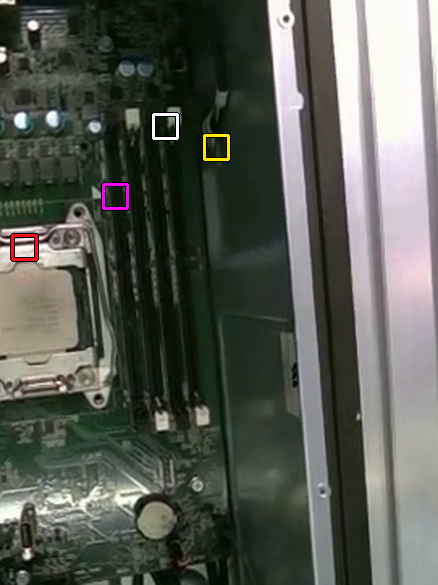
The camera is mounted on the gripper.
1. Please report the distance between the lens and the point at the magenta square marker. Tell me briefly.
Close to 32.4 cm.
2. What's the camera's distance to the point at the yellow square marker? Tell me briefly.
Around 31.5 cm.
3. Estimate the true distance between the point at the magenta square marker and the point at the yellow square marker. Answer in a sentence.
They're about 5.6 cm apart.
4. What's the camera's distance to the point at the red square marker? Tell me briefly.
Looks like 31.0 cm.
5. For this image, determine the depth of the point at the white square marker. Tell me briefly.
About 31.9 cm.
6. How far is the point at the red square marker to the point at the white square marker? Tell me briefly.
approx 9.1 cm
